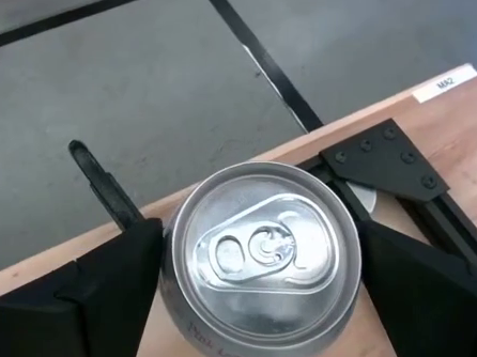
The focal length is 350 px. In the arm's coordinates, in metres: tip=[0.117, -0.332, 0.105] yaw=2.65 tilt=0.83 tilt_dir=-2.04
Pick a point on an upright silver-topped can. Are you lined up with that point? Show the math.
Upright silver-topped can: pixel (263, 247)
Spot straight below the gripper: (261, 234)
Error right in the picture ≈ 0.000 m
Error up in the picture ≈ -0.007 m
Picture right, in the arm's axes = (cos(yaw), sin(yaw)) = (cos(2.65), sin(2.65)) = (-0.882, 0.472)
Picture up, in the arm's axes = (-sin(yaw), cos(yaw)) = (-0.472, -0.882)
Move = error right · picture right + error up · picture up = 0.000 · (-0.882, 0.472) + (-0.007) · (-0.472, -0.882) = (0.003, 0.006) m
Goal = tip + move = (0.117, -0.332) + (0.003, 0.006) = (0.120, -0.326) m
Distance to move = √(0.003² + 0.006²) = 0.007 m
Lined up (within 0.02 m)? 0.007 < 0.02, so yes
